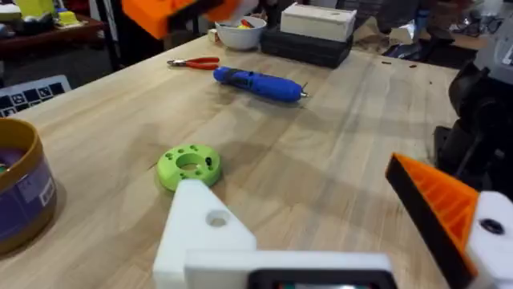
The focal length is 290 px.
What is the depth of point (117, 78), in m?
0.67
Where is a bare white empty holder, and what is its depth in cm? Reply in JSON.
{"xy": [203, 235], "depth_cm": 12.3}
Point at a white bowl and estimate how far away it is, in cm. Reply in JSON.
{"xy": [240, 32], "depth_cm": 80.5}
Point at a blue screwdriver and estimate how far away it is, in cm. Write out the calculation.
Position in the image: (256, 83)
Edges: (257, 95), (262, 73)
Size in pixels = √((262 − 257)² + (95 − 73)²) = 23 px
True size ≈ 4.6 cm
Depth = focal length × true size / size in pixels = 290 × 4.6 / 23 = 58.0 cm
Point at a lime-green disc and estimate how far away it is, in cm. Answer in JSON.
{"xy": [190, 164], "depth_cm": 43.1}
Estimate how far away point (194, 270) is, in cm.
10.0
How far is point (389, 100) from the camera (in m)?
0.64
